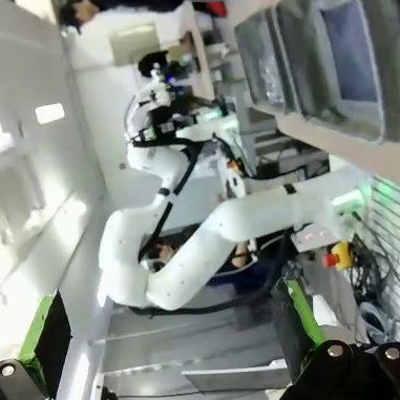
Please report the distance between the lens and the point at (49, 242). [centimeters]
About 373 cm.
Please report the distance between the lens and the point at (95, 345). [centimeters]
About 401 cm.
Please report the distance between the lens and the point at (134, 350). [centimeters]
About 407 cm.
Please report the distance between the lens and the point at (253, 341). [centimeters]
About 404 cm.
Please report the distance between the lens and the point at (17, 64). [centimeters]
About 402 cm.
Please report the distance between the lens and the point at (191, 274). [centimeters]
About 91 cm.
